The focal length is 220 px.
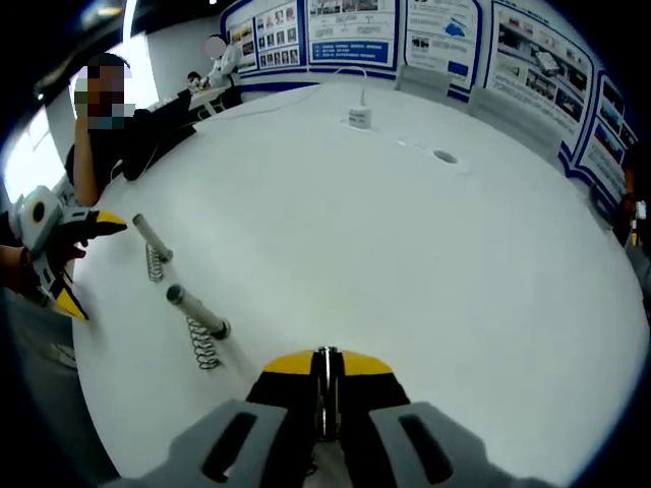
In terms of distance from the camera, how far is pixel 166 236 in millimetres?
193

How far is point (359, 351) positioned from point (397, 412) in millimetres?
75

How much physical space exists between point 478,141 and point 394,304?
1.620 feet

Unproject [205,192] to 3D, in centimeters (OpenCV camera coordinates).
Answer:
(-16.0, -7.5, 23.8)

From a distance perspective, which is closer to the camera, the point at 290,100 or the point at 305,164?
the point at 305,164

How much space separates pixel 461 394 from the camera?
0.099 m

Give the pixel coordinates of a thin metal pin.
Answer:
(326, 390)

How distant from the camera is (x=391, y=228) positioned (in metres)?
0.191

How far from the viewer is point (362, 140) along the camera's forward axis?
1.026 feet

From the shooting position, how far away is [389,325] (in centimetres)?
13.5

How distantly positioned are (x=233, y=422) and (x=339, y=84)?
1069 mm

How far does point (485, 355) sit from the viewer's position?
0.370ft

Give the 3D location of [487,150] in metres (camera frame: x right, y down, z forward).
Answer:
(0.356, -0.224, 0.346)

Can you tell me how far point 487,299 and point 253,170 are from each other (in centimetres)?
30.3

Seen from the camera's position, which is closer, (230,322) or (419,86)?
(230,322)

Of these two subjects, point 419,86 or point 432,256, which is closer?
point 432,256

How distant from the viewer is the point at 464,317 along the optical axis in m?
0.134

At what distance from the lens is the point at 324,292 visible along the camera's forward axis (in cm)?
15.2
